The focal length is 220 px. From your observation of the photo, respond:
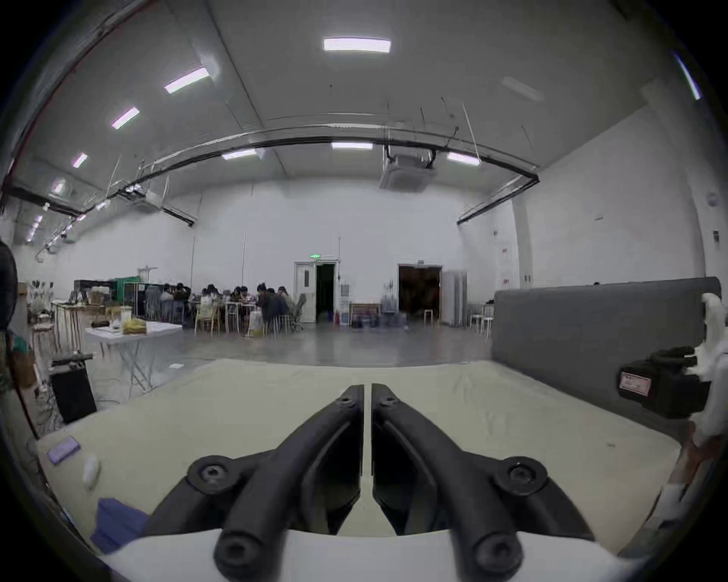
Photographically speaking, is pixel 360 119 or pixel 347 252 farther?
pixel 347 252

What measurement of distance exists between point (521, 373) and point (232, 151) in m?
5.17

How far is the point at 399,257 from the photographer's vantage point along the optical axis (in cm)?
737.7

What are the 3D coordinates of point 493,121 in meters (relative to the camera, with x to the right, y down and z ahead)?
(3.283, -4.326, 3.671)

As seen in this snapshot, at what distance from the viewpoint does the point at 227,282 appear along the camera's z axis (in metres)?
6.83

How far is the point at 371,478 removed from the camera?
16.28 inches

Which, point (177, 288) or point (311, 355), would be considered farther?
point (177, 288)

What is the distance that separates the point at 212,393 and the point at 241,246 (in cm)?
745.9

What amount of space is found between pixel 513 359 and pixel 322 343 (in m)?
3.80

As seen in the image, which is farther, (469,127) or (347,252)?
(347,252)

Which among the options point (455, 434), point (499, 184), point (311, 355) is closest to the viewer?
point (455, 434)

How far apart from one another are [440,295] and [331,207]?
4985 millimetres

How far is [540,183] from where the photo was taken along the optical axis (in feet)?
17.73

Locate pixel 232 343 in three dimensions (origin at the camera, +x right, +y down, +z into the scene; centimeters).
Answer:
(-259.7, 102.3, 369.4)

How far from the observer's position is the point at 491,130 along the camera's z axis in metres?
3.99

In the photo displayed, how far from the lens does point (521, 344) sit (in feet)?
3.39

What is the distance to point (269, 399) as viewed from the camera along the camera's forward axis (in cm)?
82.1

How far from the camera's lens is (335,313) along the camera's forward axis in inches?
275.55

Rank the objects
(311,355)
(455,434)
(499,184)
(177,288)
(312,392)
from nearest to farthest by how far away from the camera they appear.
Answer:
1. (455,434)
2. (312,392)
3. (311,355)
4. (177,288)
5. (499,184)

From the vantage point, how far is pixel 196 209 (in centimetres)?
669.8

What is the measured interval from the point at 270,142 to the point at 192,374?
12.954ft

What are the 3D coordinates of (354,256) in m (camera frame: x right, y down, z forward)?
(-0.338, -1.194, 7.250)

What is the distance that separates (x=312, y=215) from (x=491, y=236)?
277.28 inches
